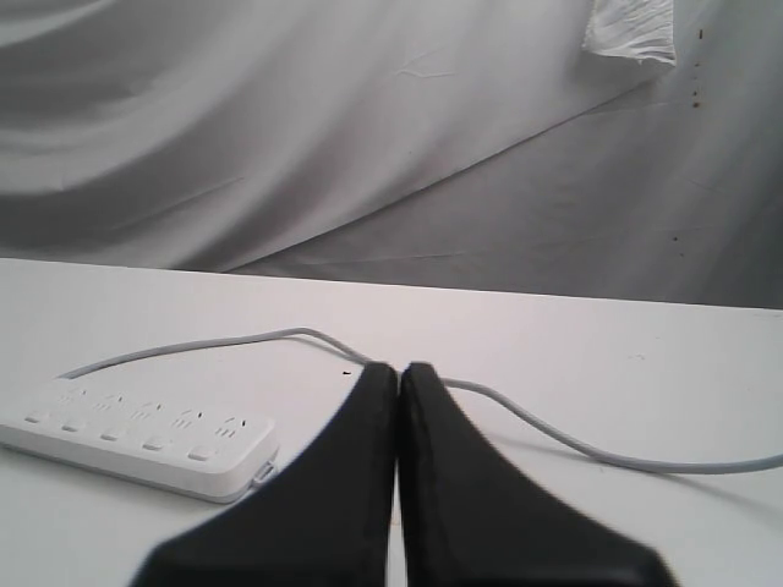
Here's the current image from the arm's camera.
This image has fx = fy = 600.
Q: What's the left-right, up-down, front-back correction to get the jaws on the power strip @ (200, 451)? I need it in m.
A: left 0.135 metres, down 0.200 metres, forward 0.261 metres
